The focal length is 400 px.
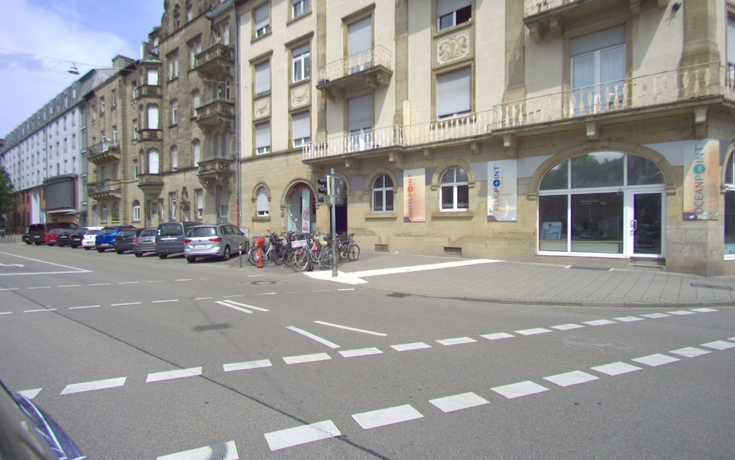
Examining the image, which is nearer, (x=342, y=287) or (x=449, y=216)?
(x=342, y=287)

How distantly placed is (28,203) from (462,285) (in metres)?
80.6

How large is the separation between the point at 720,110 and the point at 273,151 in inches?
777

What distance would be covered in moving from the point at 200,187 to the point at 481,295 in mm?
25193

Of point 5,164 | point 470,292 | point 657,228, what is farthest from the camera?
point 5,164

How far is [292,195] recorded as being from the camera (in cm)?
2283

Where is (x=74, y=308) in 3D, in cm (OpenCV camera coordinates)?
(-574, 149, 766)

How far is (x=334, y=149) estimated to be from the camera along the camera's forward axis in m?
20.3

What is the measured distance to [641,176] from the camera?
486 inches

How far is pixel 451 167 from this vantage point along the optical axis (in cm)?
1628

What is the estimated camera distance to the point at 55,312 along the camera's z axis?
7.27 meters

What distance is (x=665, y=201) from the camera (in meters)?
12.0

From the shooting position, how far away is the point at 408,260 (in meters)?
15.8

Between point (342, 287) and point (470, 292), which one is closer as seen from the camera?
point (470, 292)

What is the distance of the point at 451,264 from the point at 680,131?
771cm

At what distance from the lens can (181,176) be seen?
1206 inches

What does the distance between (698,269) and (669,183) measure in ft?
8.21

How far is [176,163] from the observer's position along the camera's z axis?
31.5 m

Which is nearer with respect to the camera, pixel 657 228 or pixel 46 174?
pixel 657 228

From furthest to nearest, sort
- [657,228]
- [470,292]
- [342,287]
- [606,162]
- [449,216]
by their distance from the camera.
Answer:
[449,216]
[606,162]
[657,228]
[342,287]
[470,292]

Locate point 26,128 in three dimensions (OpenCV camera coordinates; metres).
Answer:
(-57.79, -16.69, 65.89)

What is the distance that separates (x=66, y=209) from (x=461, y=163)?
52.1 m

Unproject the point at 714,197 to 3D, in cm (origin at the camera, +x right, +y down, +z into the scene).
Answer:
(963, -86, 1116)
